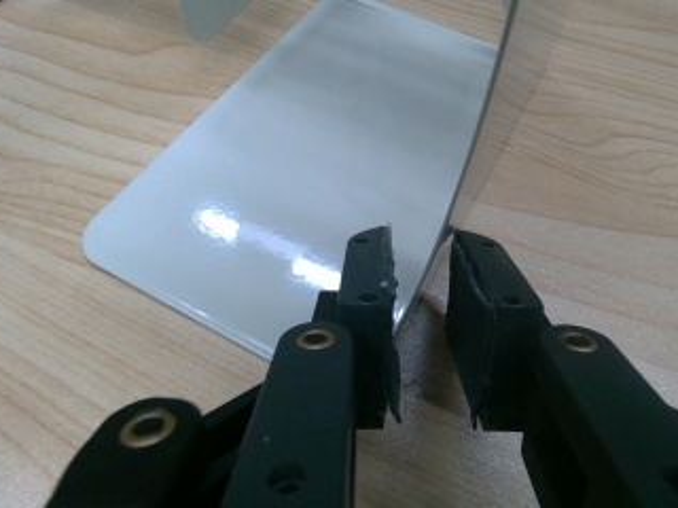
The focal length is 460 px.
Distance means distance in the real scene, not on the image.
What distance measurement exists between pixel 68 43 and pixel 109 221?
83 mm

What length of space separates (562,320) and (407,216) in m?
0.05

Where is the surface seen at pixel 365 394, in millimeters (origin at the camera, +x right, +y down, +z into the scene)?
(5, 24, 79)

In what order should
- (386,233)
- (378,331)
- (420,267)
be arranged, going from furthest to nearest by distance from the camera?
1. (420,267)
2. (386,233)
3. (378,331)

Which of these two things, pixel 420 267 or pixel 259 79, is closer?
pixel 420 267

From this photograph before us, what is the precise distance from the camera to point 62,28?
17.3cm

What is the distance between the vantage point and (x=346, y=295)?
3.05 inches

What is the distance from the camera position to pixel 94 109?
151mm

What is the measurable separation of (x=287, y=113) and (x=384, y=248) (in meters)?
0.08

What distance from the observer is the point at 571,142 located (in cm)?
14.0

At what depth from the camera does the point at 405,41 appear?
166 millimetres

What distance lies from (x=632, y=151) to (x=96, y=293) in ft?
0.52

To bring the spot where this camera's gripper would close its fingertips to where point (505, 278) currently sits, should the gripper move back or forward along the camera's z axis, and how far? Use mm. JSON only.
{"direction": "back", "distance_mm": 34}

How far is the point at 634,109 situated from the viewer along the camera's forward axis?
14.8 centimetres

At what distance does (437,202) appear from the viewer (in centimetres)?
12.8

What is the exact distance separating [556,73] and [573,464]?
0.14 m

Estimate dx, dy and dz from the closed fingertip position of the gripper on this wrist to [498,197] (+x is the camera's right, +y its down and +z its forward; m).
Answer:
(0.027, -0.025, 0.019)

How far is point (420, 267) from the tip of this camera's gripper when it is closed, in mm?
9

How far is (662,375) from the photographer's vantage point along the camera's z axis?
0.10 m

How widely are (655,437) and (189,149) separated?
132 mm

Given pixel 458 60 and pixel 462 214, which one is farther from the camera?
pixel 458 60

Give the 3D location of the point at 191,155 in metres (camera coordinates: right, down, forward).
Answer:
(-0.043, -0.029, 0.140)

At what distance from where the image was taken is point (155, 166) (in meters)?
0.14

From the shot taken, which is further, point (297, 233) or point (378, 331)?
point (297, 233)

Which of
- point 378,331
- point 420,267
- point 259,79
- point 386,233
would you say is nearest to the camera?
point 378,331

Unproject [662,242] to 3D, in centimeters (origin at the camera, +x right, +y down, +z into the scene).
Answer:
(9.1, -0.3, 12.1)

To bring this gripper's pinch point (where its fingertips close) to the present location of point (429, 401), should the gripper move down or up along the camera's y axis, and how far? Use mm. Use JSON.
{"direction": "down", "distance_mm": 24}
